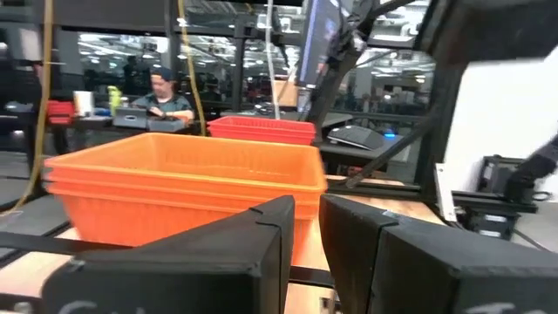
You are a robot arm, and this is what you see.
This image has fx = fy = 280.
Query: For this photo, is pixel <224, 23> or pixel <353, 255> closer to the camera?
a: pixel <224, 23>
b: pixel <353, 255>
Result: b: pixel <353, 255>
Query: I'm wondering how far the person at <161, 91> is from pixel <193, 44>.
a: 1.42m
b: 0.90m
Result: b: 0.90m
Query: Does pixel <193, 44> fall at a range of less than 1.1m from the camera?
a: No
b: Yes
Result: a: No
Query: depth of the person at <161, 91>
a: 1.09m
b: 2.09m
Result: b: 2.09m
